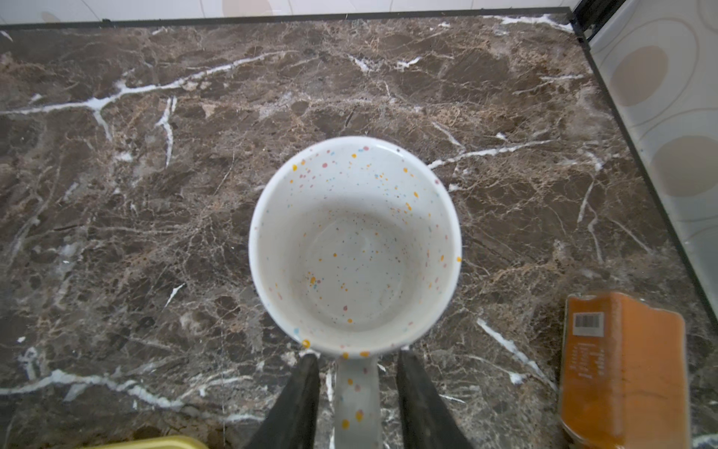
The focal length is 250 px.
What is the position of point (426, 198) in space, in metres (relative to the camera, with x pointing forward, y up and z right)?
(0.118, 0.011, 0.032)

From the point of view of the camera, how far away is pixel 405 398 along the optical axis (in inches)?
3.24

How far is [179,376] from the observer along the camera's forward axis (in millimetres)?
170

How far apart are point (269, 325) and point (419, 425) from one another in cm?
14.3

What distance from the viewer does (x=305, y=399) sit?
7.1 cm

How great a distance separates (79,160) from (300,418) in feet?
0.955

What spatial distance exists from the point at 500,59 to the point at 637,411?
0.290m

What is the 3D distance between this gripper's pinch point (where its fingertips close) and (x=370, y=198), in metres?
0.075

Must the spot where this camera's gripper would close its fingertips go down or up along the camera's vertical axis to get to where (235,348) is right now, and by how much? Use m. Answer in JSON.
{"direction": "down", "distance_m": 0.033}

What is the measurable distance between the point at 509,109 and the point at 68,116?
41.7 centimetres

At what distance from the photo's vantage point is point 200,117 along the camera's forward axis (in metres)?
0.234

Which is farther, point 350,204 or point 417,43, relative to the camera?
point 417,43

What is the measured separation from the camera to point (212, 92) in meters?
0.244

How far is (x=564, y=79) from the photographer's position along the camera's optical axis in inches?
10.28

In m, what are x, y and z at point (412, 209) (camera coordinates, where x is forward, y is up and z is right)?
(0.128, 0.006, 0.028)

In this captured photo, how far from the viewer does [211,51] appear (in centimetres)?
26.0

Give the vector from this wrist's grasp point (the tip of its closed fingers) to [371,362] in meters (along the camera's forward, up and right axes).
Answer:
(0.004, -0.001, 0.006)

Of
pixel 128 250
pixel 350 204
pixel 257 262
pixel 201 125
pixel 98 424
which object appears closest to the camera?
pixel 257 262

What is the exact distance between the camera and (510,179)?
0.733 ft

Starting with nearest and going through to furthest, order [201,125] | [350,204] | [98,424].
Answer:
[350,204], [98,424], [201,125]

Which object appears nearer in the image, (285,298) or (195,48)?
(285,298)

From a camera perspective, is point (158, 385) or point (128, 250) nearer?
point (158, 385)

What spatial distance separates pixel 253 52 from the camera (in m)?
0.261

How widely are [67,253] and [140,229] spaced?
0.053m

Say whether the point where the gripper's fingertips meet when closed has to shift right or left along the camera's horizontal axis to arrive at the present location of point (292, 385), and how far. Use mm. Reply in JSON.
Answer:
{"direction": "left", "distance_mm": 19}

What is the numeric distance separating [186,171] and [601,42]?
51.2cm

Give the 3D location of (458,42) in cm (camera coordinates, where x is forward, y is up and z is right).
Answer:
(27.4, 18.4, 10.9)
